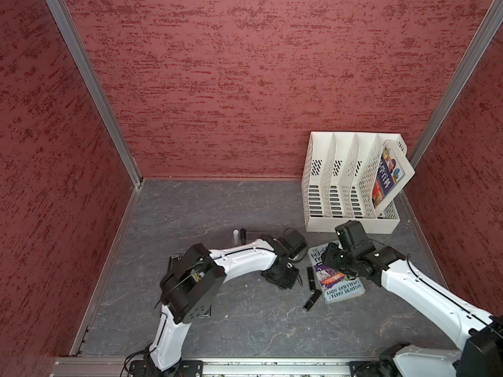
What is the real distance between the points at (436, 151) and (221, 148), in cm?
83.4
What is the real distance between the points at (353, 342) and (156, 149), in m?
1.011
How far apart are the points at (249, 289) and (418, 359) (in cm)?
49.8
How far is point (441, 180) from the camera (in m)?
1.017
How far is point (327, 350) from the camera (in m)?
0.802
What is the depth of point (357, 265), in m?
0.624
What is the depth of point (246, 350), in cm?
80.3
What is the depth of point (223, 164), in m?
1.211
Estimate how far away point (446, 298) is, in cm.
48.3
